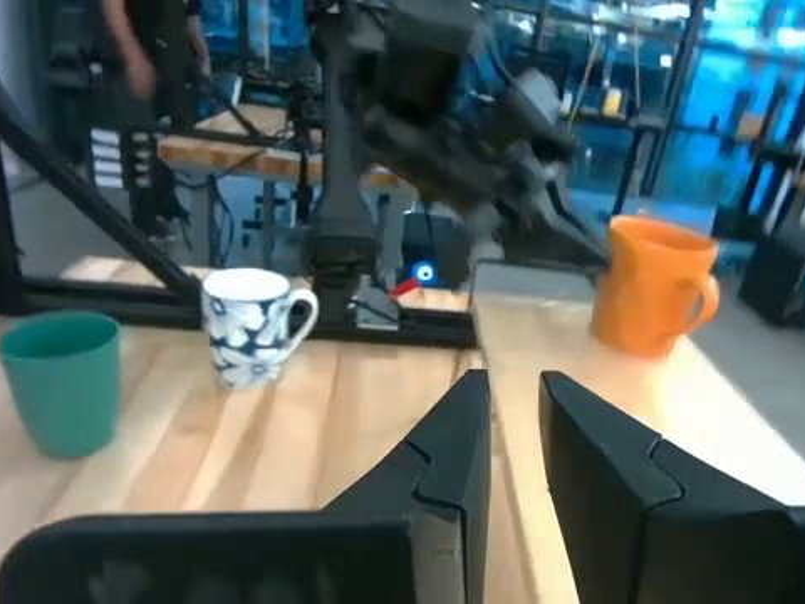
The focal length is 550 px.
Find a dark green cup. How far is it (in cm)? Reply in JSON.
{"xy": [62, 369], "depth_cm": 39.5}
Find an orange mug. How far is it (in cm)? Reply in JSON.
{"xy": [654, 282], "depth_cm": 41.8}
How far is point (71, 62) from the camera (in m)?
1.552
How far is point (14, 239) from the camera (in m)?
0.583
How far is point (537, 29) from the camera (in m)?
4.530
